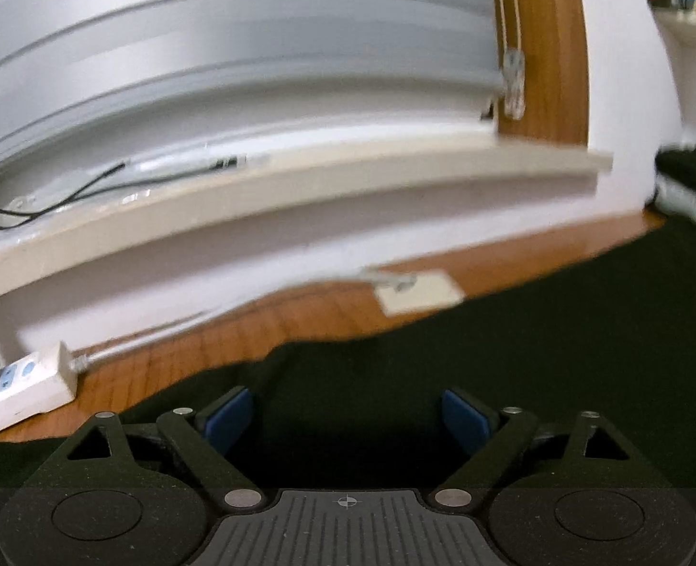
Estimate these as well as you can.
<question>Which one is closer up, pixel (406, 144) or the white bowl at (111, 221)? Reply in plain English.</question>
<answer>I don't see the white bowl anywhere in the frame.</answer>
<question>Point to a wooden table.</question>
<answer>(291, 327)</answer>
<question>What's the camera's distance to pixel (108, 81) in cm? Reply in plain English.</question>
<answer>23.7 centimeters from the camera.</answer>
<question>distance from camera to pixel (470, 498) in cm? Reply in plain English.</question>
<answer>That's 5.9 centimeters.</answer>
